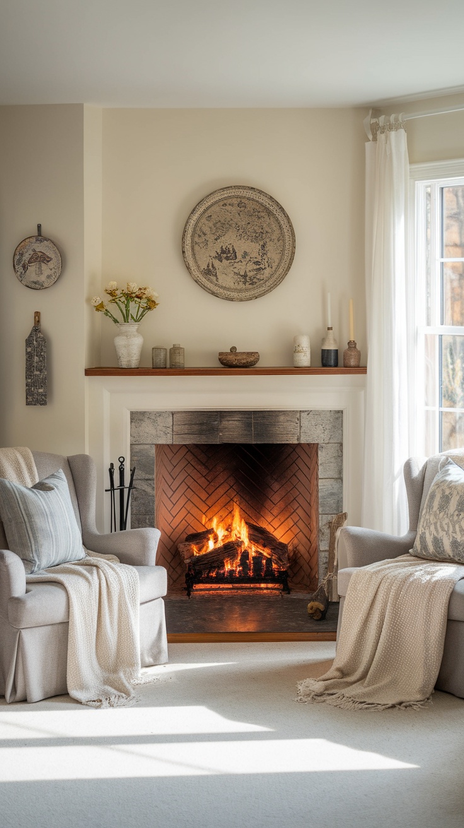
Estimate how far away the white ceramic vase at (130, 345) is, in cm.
449.6
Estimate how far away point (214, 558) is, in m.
4.77
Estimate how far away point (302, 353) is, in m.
4.53
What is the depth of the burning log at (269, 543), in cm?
483.2
